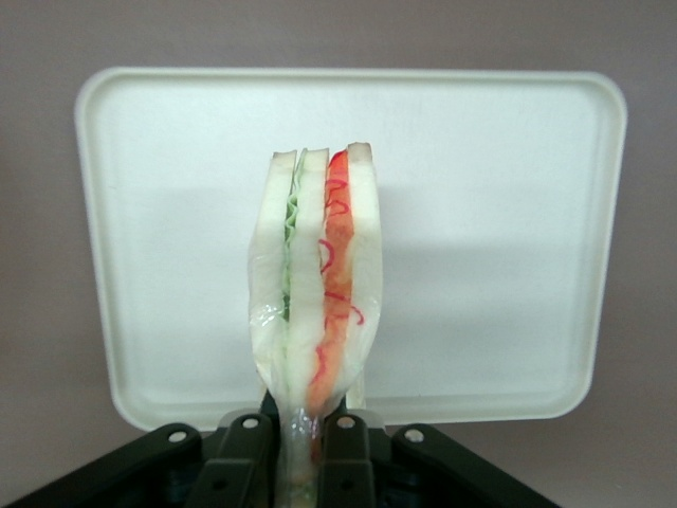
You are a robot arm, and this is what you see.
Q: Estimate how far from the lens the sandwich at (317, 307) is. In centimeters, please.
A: 13.8
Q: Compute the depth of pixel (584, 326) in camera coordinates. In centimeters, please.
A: 33.5
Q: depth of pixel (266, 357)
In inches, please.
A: 5.2
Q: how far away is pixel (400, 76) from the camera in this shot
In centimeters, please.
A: 28.9
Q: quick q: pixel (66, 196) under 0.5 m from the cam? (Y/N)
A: Y
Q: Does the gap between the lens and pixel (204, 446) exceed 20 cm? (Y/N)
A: N
